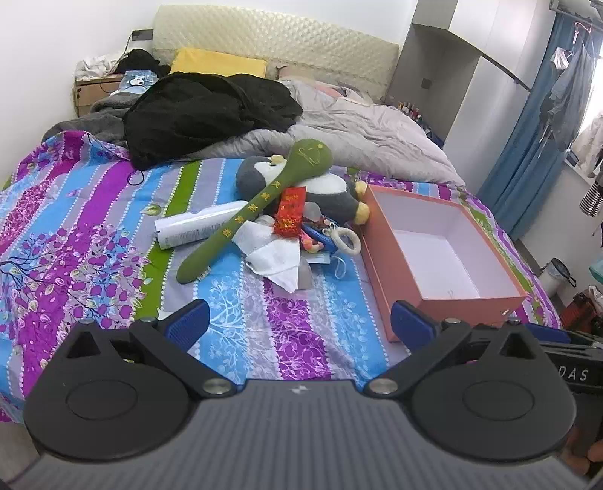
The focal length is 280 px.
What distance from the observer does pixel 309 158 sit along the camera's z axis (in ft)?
2.036

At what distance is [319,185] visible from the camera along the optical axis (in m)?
0.623

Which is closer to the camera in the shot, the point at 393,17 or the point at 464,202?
the point at 464,202

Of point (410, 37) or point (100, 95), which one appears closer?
point (100, 95)

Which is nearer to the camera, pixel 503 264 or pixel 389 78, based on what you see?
pixel 503 264

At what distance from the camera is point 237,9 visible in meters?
1.438

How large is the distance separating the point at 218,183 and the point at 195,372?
688mm

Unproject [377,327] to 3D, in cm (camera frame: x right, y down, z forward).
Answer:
(13.6, 16.3, 48.0)

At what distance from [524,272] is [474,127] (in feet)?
5.379

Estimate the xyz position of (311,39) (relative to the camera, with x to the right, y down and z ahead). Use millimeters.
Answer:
(72, -1422, 1662)

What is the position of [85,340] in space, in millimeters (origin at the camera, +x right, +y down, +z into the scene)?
(-75, 36, 72)

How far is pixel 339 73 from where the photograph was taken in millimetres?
1851

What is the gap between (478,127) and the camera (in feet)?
6.109

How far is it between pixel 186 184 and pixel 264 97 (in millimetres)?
563

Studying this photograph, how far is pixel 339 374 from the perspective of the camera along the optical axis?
393mm

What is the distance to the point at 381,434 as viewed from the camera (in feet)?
0.143

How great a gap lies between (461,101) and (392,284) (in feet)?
6.453

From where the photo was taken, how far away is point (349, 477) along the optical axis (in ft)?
0.112

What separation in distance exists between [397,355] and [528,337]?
0.413 metres

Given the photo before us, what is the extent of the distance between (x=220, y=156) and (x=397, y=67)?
73.85 inches

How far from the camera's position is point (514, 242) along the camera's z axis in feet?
6.800

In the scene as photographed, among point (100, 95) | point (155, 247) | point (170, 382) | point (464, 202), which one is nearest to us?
point (170, 382)

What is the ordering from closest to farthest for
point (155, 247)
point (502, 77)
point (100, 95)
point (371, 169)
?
point (155, 247), point (371, 169), point (100, 95), point (502, 77)
